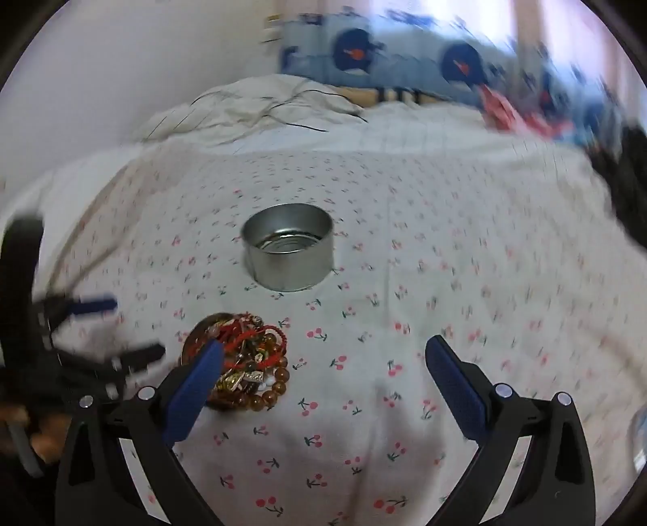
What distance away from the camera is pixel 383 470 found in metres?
0.115

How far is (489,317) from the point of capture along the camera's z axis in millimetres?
204

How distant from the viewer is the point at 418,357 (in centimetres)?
18.8

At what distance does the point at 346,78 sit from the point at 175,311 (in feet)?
3.642

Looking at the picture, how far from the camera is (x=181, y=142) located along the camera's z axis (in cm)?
55.0

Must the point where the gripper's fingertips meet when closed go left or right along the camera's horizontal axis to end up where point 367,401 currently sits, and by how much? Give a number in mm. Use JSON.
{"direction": "right", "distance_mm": 30}

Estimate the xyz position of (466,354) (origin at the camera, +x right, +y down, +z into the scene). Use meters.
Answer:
(0.124, 0.073, 0.183)

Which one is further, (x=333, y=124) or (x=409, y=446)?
(x=333, y=124)

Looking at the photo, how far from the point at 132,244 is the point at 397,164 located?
0.523 metres

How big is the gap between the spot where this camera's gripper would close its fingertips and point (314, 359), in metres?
0.079

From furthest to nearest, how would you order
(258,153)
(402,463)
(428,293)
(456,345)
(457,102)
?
(457,102), (258,153), (428,293), (456,345), (402,463)

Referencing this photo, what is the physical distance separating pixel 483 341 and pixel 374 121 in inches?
26.35

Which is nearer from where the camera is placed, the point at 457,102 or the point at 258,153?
the point at 258,153

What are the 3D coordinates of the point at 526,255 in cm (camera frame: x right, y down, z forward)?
(26.4, -2.0, 24.5)

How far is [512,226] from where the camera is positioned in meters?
0.293

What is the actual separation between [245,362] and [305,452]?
0.082 meters

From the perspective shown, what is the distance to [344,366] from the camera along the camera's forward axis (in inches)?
7.44

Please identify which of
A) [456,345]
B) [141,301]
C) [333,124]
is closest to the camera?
[456,345]

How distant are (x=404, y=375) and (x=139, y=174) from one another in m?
0.589

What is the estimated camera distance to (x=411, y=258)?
26.4 cm

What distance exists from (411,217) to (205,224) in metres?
0.305

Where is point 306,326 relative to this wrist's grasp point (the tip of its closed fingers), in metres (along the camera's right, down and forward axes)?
(-0.017, 0.014, 0.094)

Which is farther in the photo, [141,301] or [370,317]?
[141,301]

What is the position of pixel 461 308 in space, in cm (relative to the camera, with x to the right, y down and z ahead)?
(13.4, 3.7, 21.5)

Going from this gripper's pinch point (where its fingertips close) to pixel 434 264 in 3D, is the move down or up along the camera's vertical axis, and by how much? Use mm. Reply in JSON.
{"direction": "up", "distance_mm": 43}

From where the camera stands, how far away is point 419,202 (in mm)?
357

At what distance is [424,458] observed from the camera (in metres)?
0.119
